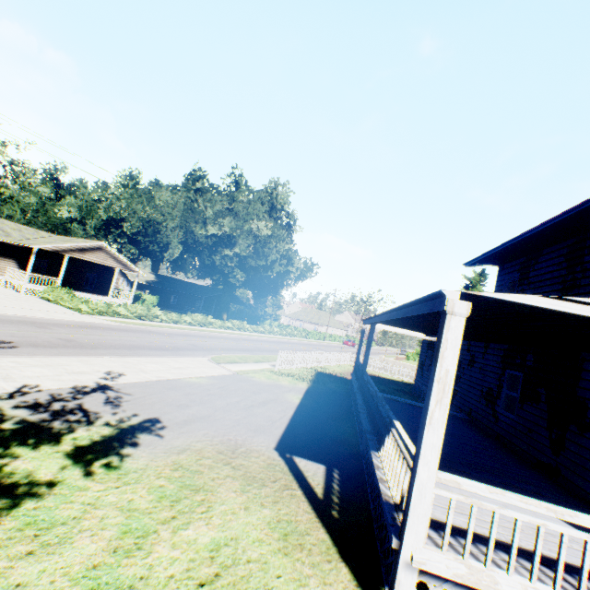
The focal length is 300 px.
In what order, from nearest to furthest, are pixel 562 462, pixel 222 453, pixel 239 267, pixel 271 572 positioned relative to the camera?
1. pixel 271 572
2. pixel 222 453
3. pixel 562 462
4. pixel 239 267

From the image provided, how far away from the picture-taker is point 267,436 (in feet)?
28.5

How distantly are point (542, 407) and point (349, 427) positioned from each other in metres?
6.09

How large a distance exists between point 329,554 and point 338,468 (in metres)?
3.05

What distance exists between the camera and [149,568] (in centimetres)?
382

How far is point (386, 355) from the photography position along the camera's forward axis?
217ft

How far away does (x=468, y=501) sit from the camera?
3801 mm

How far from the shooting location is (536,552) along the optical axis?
3.65 m

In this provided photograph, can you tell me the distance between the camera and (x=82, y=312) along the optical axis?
2359 centimetres

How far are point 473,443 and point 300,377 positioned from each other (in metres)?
10.5

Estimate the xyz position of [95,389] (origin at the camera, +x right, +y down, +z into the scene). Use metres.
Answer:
(-6.22, 2.95, 9.20)

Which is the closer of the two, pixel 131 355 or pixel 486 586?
pixel 486 586

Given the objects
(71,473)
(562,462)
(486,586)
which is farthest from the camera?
(562,462)

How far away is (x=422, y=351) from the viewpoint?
872 inches

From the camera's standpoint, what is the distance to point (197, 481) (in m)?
5.82

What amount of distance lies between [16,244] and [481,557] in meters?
40.3

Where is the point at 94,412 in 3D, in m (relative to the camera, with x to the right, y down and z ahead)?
(-5.22, 3.06, 7.68)

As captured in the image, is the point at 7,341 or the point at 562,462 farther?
the point at 7,341

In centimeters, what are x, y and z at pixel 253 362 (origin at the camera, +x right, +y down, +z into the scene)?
(-275, 445, 1938)

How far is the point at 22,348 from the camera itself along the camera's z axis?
11508 mm

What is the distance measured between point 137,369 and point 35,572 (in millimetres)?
9386

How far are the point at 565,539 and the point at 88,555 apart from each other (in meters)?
5.99

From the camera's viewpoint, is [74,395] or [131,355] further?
[131,355]
